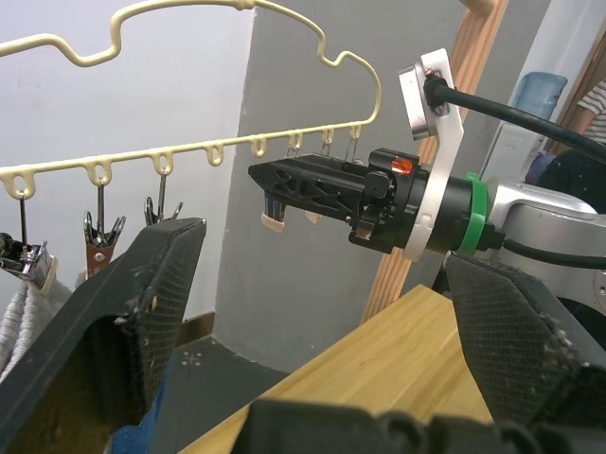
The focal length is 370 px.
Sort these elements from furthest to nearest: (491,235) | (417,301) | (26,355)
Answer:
(417,301)
(491,235)
(26,355)

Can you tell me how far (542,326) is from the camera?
6.8cm

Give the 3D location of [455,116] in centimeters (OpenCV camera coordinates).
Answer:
(8.5, -5.9, 19.6)

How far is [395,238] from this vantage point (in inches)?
8.36

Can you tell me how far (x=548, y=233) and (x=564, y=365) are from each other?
0.160 metres

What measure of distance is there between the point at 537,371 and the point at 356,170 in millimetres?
157

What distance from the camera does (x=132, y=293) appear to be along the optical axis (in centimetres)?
6.3

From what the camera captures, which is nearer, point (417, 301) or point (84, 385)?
point (84, 385)

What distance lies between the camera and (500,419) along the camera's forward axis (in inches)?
3.03

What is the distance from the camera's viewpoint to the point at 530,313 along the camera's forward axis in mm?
71

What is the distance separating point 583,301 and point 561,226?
4.5cm

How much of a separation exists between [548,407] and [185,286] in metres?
0.076

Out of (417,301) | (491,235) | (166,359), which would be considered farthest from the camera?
(417,301)

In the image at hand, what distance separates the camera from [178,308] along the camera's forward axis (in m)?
0.081

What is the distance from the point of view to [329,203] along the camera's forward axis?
0.209 meters

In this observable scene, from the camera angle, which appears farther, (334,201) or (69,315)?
(334,201)

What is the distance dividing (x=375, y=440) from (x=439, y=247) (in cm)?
17.2

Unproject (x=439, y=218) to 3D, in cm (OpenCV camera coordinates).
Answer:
(7.8, -0.4, 20.3)

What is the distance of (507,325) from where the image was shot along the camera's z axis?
0.250 ft

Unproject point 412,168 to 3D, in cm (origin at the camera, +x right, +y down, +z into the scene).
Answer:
(6.3, -3.2, 20.4)

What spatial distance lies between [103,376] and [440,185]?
0.183 m

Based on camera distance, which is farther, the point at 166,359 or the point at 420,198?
the point at 420,198

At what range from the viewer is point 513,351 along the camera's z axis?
0.073 meters
